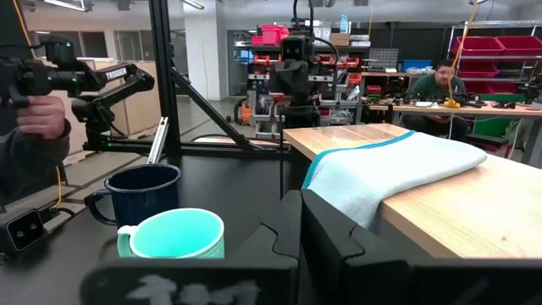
(1) If someone slid the navy mug at (x=146, y=196) farther out on the gripper's same side, would it move left or right as seen by the camera?
Solution: Left.
(2) Panning which way, right or left, would be a mistake if you want the navy mug at (x=146, y=196) centred in the shot?
Solution: Right.
